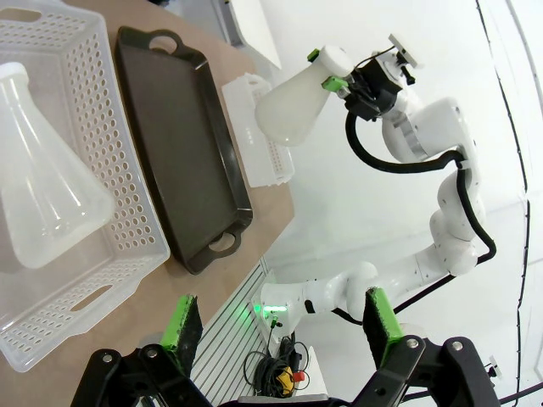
far object pixel x=217, y=63 vs pixel x=321, y=298: pixel x=321, y=298
z offset pixel x=274, y=218 from pixel x=136, y=332: 56.3 cm
Euclidean pixel x=136, y=332–pixel x=97, y=374: 28.7 cm
more remote of pixel x=175, y=380 and pixel x=240, y=358: pixel x=240, y=358
lens-to-pixel x=97, y=374 distance: 7.7 cm
spatial distance pixel x=321, y=298 to pixel x=175, y=380: 96.0 cm
d(pixel x=274, y=218, pixel x=217, y=63): 46.1 cm
